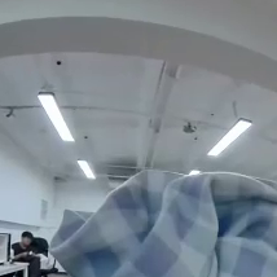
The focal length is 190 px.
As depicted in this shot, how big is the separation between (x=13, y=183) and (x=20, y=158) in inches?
24.55

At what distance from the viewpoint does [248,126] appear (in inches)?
98.23

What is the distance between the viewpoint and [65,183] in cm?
619.0

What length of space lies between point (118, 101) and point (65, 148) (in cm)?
219.1

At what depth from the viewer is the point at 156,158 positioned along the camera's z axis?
5.557 metres

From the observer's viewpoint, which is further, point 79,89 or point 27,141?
point 27,141

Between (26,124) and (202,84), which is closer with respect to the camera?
(202,84)

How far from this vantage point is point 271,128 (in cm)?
372.7

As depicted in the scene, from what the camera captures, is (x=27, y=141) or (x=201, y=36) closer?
(x=201, y=36)

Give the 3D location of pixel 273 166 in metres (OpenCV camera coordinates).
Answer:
(4.107, 0.604, 5.125)

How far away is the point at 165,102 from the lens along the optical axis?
3.378 meters

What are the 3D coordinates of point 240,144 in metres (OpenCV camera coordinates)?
(2.437, 0.022, 4.459)

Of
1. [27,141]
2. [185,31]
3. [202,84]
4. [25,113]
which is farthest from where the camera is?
[27,141]

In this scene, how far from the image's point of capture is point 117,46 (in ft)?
3.385

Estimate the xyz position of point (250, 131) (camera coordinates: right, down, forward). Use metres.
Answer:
(2.377, -0.287, 3.932)

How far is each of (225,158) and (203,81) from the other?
9.626 ft

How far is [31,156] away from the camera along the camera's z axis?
16.853 feet

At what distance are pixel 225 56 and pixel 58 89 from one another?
2885 millimetres

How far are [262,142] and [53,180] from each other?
604.4 cm

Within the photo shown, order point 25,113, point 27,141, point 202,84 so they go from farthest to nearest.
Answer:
1. point 27,141
2. point 25,113
3. point 202,84

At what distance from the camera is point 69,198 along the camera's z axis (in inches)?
235.03

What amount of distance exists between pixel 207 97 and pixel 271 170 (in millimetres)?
3966

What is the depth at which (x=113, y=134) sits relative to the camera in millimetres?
4358
